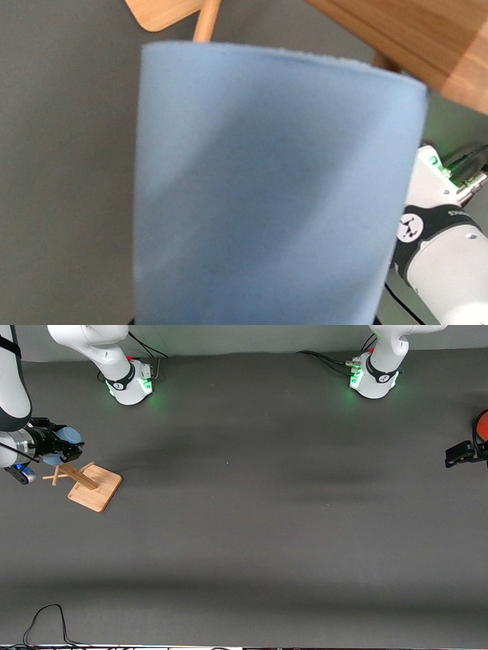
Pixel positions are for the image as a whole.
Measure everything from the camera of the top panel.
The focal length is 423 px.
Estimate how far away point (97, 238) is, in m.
0.503
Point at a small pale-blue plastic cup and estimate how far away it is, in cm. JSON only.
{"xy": [270, 234], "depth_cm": 8.9}
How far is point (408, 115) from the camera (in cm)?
9.1
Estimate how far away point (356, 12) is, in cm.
12.2
